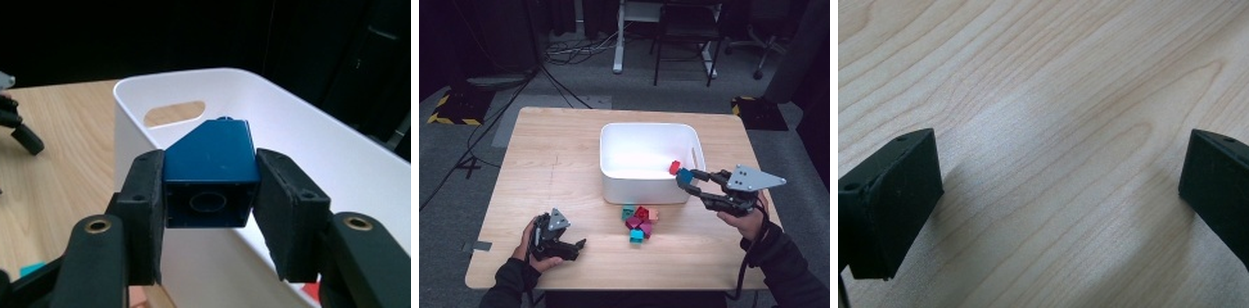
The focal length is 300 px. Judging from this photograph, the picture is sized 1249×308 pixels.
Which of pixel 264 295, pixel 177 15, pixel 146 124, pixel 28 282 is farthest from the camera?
pixel 177 15

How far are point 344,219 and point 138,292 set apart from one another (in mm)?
212

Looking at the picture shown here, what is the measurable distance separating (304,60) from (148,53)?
0.81m

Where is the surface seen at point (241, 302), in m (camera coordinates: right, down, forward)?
(0.021, 0.085, 0.177)

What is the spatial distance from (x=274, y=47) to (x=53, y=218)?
1.57m

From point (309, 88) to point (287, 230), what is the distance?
1.72 m

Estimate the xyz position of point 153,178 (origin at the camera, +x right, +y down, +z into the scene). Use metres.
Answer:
(-0.014, 0.007, 0.083)

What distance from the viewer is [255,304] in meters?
0.17

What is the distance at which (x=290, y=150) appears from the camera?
0.34 meters

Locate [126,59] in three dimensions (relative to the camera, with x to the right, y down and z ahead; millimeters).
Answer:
(-349, -416, 1305)

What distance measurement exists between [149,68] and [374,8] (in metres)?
1.06

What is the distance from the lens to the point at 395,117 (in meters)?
2.13

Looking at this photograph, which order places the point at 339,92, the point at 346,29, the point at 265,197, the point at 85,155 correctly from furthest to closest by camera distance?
the point at 339,92 > the point at 346,29 > the point at 85,155 > the point at 265,197

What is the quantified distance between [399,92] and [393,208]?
7.043 ft

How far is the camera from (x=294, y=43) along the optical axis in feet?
5.19

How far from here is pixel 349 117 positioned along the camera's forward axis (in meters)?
2.06

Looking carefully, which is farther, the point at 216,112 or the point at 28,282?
the point at 216,112

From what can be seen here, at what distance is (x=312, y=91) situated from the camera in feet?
5.47

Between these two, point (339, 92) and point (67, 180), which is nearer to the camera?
point (67, 180)

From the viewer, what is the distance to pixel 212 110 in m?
0.37

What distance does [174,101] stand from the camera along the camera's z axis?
0.33 m

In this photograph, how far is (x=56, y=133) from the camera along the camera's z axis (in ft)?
1.40
